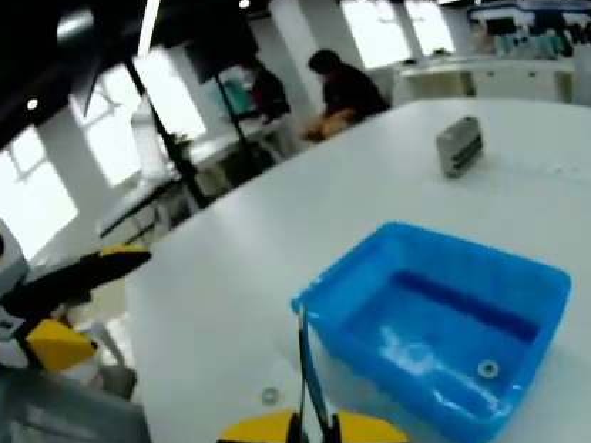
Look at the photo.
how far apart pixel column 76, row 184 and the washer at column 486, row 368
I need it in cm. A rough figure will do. 423cm
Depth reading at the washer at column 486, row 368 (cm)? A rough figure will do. 15cm
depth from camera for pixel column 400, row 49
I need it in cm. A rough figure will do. 455cm
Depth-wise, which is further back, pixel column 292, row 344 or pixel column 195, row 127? pixel column 195, row 127
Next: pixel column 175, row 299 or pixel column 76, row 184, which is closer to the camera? pixel column 175, row 299
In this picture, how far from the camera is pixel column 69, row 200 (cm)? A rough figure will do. 308cm
